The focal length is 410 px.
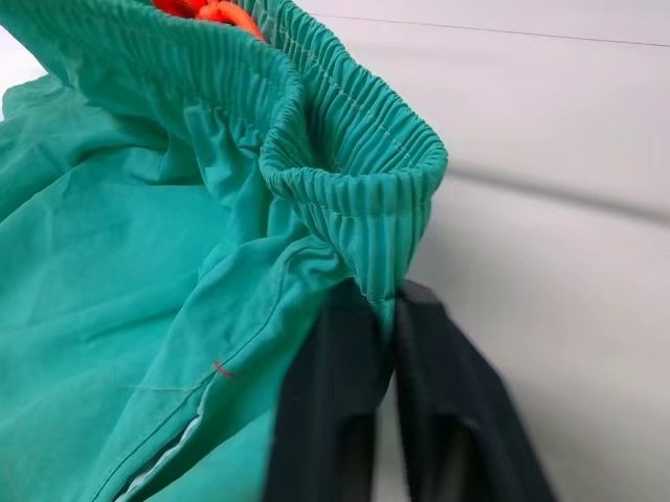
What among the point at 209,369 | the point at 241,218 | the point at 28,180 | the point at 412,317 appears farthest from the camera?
the point at 28,180

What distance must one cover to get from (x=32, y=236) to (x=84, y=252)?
27 mm

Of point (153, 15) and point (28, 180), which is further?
point (28, 180)

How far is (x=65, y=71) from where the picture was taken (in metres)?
0.172

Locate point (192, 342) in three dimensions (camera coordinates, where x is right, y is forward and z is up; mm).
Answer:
(-36, 105, -23)

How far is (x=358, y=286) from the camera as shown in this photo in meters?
0.078

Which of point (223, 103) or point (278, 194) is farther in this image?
point (223, 103)

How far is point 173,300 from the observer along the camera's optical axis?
5.33 inches

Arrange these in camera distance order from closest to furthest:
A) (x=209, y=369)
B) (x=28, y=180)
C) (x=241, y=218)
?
1. (x=209, y=369)
2. (x=241, y=218)
3. (x=28, y=180)

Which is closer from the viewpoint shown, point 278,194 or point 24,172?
point 278,194

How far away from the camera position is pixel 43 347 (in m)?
0.138

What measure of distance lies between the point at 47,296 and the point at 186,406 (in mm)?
97

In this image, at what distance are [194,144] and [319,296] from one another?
9.0 centimetres

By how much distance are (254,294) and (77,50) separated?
126 millimetres

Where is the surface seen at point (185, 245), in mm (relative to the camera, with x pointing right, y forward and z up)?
(-55, 153, 3)

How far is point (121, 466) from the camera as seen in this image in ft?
0.310

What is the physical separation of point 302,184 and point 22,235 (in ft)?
0.507

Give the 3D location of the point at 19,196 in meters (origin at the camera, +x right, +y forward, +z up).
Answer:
(-0.142, 0.182, 0.026)

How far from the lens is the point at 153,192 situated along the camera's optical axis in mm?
173

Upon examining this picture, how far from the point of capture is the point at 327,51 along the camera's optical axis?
113 millimetres

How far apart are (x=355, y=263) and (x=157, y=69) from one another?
113mm

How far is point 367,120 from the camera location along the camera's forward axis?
0.346 feet

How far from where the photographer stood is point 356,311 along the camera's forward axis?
0.233 ft
